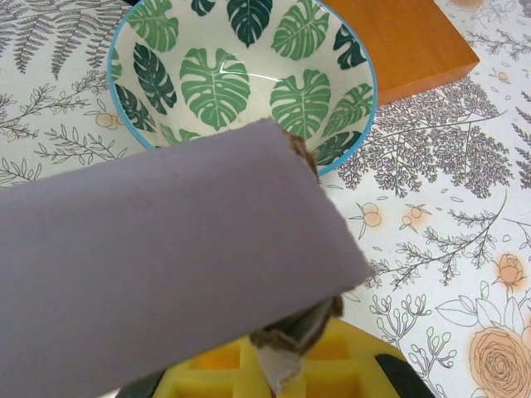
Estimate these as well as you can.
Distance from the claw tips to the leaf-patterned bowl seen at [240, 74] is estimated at 15.3 centimeters.
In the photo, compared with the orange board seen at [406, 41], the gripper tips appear lower.
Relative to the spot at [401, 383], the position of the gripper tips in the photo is higher.
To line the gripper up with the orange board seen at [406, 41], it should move 9.9 centimeters to the right and 7.6 centimeters up.
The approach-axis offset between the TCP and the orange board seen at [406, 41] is 18.4 centimeters.
